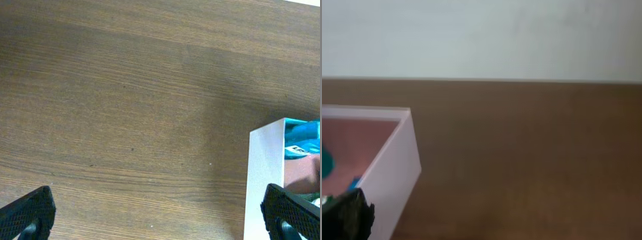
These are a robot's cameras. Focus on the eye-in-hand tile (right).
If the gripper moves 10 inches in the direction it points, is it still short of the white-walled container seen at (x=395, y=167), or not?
No.
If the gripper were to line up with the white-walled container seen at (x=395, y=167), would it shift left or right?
Left.
